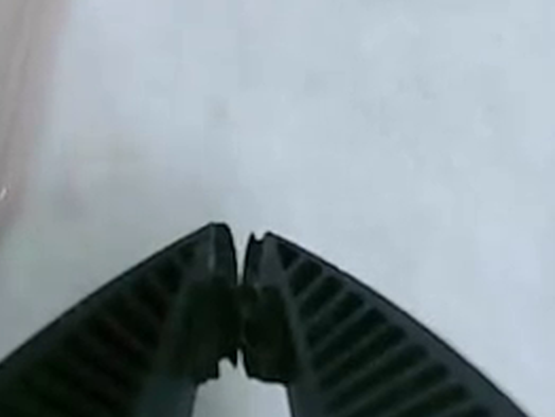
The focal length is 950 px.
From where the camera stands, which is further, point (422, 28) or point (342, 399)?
point (422, 28)

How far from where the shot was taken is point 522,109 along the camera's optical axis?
0.447 ft

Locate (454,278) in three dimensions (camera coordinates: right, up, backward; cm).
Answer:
(2.5, -1.0, -13.6)

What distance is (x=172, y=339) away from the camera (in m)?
0.104

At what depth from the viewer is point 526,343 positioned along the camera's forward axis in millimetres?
136

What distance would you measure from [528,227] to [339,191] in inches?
1.08

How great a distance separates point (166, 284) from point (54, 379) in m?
0.021

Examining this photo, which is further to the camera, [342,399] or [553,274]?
[553,274]

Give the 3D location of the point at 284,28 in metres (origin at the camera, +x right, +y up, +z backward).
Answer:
(0.001, 0.026, -0.135)

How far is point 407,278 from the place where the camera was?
13.5 centimetres

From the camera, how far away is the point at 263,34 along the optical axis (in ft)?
0.444

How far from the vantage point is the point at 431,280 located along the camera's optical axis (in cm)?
13.5

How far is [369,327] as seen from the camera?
10.5cm

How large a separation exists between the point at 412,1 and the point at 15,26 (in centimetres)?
5.5

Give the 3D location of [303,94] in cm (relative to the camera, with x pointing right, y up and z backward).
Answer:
(0.4, 1.6, -13.5)

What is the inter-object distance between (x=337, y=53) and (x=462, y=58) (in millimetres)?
18

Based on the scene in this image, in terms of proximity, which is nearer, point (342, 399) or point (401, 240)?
point (342, 399)

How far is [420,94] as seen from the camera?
0.446ft

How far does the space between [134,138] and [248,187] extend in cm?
1.8

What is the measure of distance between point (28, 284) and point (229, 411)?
0.033m

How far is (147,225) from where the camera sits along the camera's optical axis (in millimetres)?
135
